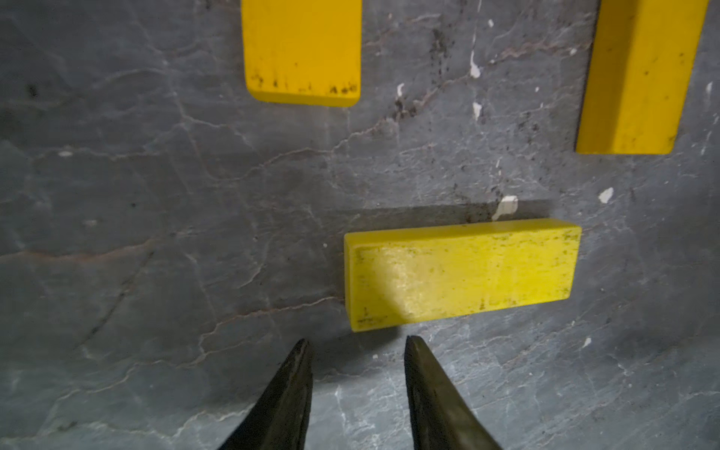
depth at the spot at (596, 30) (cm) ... 9.3
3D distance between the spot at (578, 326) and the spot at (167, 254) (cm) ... 18.0
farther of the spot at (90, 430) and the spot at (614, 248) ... spot at (614, 248)
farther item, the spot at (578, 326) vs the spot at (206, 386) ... spot at (578, 326)
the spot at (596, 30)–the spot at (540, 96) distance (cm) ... 2.9
